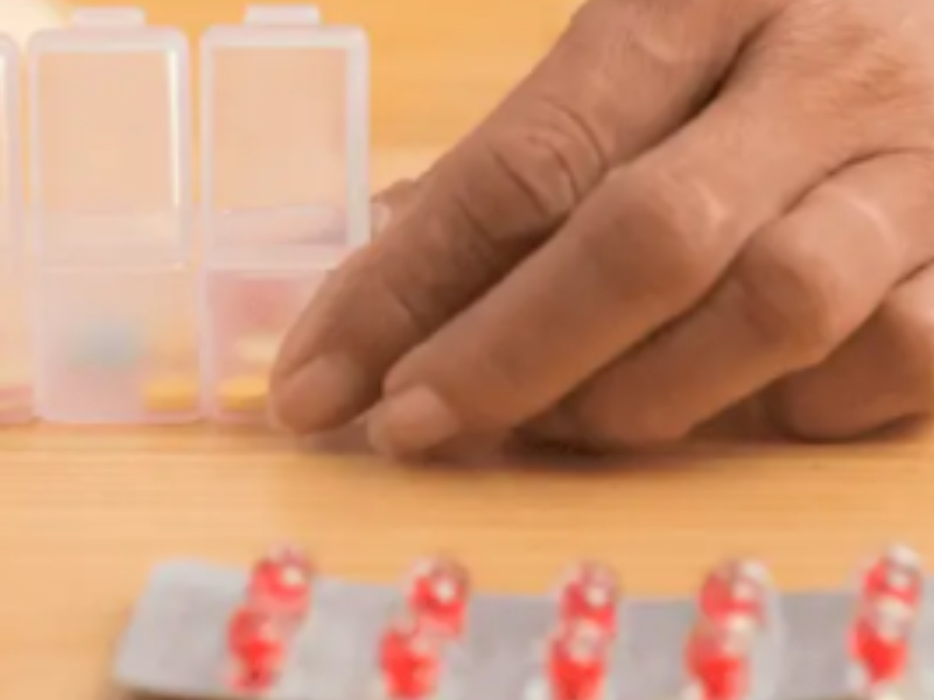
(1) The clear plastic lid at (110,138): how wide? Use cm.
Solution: 2.1 cm
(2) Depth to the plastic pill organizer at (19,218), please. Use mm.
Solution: That's 535 mm.
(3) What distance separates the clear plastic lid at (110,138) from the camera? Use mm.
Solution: That's 530 mm.
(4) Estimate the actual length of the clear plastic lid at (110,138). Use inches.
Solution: Around 1.3 in long.
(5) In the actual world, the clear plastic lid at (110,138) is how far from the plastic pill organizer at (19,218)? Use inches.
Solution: Straight line: 0.7 in.
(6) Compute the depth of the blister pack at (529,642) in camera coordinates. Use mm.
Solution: The depth is 463 mm.
